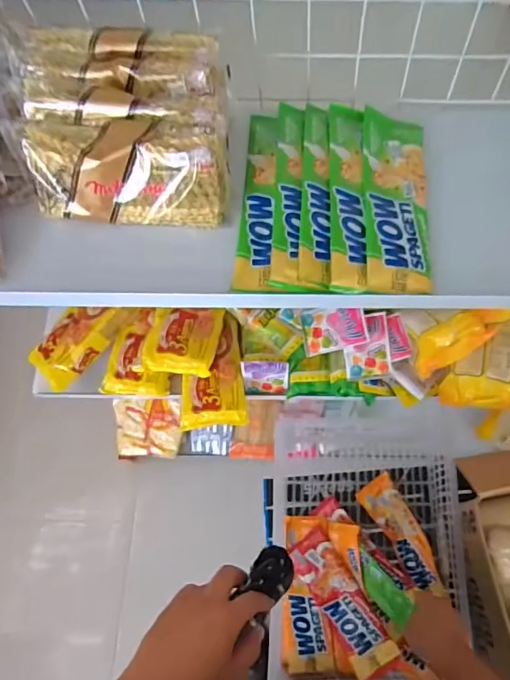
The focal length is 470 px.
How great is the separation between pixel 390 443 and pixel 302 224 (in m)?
0.800

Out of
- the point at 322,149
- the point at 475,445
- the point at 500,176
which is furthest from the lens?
the point at 475,445

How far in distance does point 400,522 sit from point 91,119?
2.549 feet

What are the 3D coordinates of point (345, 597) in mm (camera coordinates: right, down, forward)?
(158, 447, 762)

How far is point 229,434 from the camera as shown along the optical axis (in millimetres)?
1194

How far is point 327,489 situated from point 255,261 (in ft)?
1.751

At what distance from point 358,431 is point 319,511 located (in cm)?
37.0

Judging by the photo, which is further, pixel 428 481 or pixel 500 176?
pixel 428 481

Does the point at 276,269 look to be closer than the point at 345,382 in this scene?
Yes

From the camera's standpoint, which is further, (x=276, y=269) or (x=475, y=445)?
(x=475, y=445)

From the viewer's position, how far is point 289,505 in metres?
0.873

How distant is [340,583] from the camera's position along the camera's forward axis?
773 millimetres

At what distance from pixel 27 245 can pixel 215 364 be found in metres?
0.327

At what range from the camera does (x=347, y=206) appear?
54.1cm

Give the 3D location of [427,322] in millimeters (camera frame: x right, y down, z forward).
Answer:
(286, -29, 743)

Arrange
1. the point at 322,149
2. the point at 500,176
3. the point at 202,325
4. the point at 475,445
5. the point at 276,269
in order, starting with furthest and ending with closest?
the point at 475,445, the point at 202,325, the point at 500,176, the point at 322,149, the point at 276,269

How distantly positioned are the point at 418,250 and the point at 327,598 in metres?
0.612

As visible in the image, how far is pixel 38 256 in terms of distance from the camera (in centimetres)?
61.3

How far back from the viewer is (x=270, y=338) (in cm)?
79.9

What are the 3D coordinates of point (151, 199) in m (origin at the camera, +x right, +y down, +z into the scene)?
(-0.111, -0.155, 0.551)

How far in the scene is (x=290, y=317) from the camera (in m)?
0.790

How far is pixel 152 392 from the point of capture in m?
0.821

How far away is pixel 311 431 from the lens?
117.7cm
